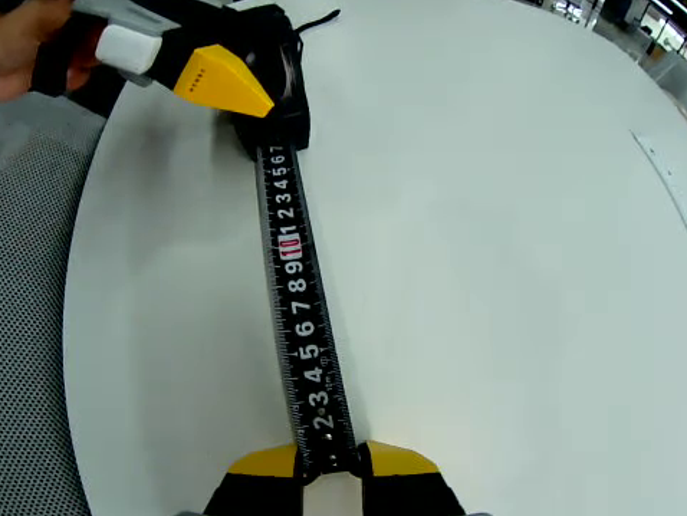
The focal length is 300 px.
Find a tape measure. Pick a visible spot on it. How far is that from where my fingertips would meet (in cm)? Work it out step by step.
Where the fingertips would meet: at (344, 440), depth ≈ 12.5 cm
Tape measure: at (311, 372), depth ≈ 11.9 cm
Ahead = object depth - fingertip depth = 11.9 - 12.5 = -0.6 cm
Right of the fingertips ≈ -1.4 cm
Down from the fingertips ≈ -3.3 cm
Total distance = √(ahead² + right² + down²) = √((-0.6)² + (-1.4)² + (-3.3)²) = 3.6 cm
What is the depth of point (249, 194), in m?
0.166
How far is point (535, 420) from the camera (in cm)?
12.3
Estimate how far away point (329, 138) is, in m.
0.175
